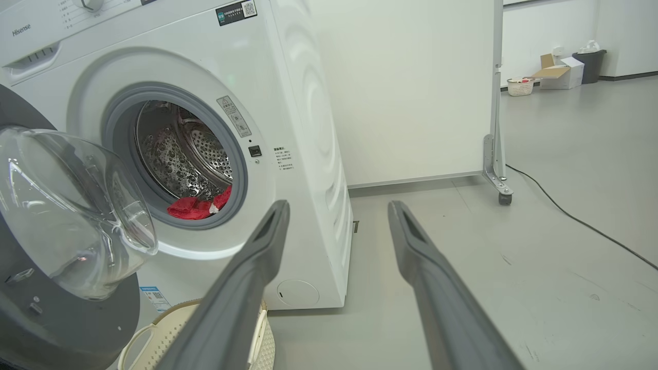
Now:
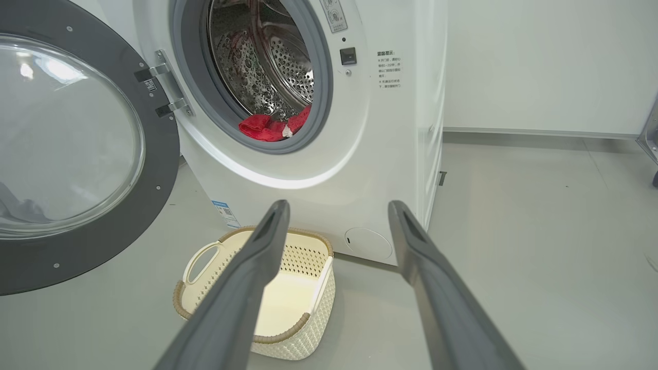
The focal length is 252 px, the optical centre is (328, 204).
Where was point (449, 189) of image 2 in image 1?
[363, 235]
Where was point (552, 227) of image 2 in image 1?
[439, 249]
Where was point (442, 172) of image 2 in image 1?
[355, 222]
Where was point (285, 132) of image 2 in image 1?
[211, 210]
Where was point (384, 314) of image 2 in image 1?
[323, 354]
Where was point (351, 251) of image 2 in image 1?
[285, 304]
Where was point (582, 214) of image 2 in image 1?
[457, 235]
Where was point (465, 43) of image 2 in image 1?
[350, 124]
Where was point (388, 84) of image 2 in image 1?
[285, 167]
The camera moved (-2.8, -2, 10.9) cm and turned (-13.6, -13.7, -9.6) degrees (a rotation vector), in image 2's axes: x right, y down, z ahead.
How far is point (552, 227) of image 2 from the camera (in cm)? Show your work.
In image 1: (439, 249)
Lens distortion: too large to triangulate
Depth ≈ 58.0 cm
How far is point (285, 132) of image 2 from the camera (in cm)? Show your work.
In image 1: (211, 210)
Lens distortion: small
Corrected for the turn = (211, 210) rotated by (13.6, 13.7, 9.6) degrees = (281, 137)
Disparity in y = 137 − 132 = 5 px, too small to triangulate
Depth ≈ 51.5 cm
